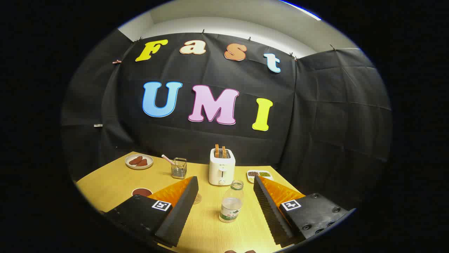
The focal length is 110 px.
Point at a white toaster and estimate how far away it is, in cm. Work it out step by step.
Location: (222, 165)
Opposite edges: (209, 166), (234, 167)
Size in the image = √((234 - 209)² + (167 - 166)²) = 25 px
Actual size ≈ 11.0 cm
Depth = focal length · actual size / size in the image = 110 · 11.0 / 25 = 48.4 cm
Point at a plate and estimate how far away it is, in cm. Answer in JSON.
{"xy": [133, 156], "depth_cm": 56.5}
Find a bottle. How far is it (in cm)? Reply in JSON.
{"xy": [233, 199], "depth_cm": 23.4}
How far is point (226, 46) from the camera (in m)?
0.73
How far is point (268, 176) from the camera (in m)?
0.58
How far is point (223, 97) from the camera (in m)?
0.78
